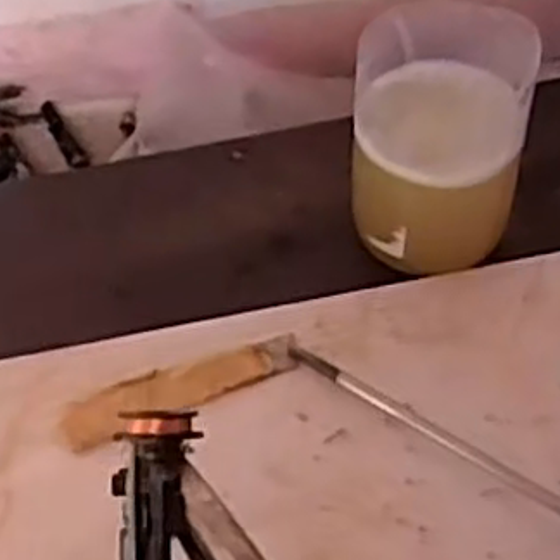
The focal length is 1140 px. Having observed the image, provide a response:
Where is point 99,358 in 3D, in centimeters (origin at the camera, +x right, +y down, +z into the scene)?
(-7.9, 3.5, 50.0)

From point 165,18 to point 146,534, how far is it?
0.984 metres

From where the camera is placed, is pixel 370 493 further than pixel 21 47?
No

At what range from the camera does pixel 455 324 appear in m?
0.507

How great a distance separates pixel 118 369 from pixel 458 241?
163mm

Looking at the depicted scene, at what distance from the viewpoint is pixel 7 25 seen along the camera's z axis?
1.145m

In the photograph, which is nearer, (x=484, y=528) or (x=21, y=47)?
(x=484, y=528)

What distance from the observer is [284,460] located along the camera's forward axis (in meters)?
0.466

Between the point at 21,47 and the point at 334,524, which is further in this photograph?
the point at 21,47

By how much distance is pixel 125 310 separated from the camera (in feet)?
1.738

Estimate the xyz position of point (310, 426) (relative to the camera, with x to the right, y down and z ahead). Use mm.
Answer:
(13, 61, 474)

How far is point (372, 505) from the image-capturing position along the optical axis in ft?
1.485

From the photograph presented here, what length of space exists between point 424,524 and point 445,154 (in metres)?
0.153

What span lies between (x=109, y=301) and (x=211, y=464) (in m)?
0.110

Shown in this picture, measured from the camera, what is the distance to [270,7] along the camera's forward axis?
1.155m

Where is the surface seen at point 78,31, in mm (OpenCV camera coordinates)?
(-204, -250, 1175)

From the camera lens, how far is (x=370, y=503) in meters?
0.453

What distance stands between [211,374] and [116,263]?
0.092 metres

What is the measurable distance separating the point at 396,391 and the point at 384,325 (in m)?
0.036

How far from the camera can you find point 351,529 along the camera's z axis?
1.466 feet

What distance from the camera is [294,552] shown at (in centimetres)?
44.0
